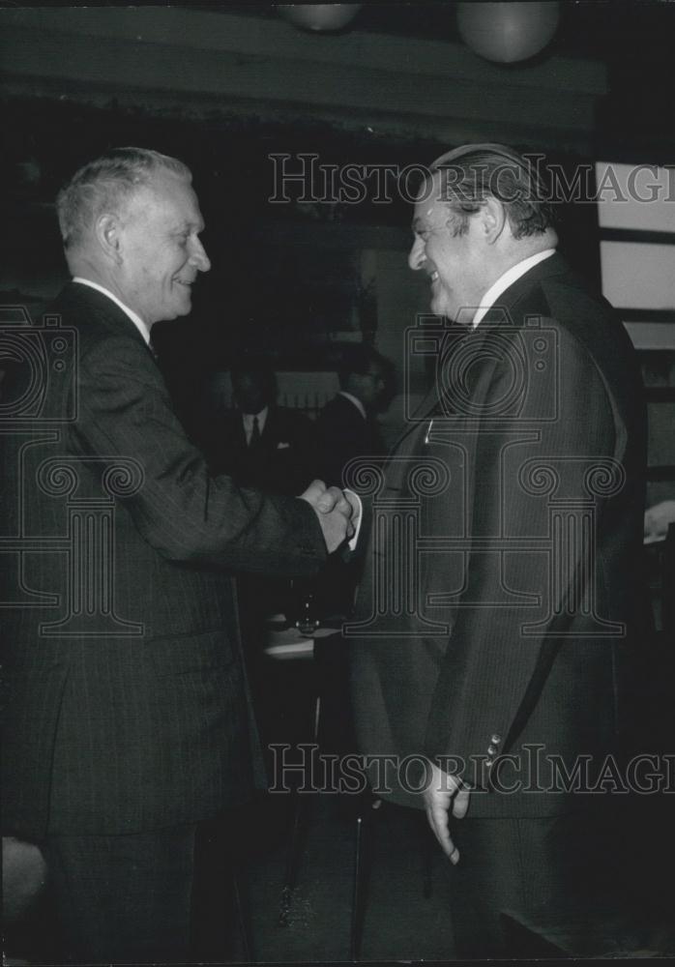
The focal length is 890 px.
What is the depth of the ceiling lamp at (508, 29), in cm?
246.9
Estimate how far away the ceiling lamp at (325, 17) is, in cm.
243.4
